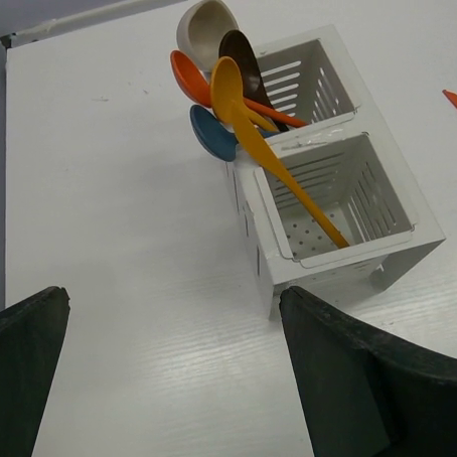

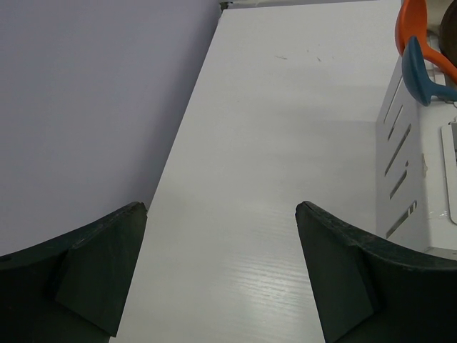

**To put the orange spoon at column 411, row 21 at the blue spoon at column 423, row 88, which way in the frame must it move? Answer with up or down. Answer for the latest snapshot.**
down

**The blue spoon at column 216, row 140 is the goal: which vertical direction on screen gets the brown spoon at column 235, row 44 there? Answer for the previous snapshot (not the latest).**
down

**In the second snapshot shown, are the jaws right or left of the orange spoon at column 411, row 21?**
left

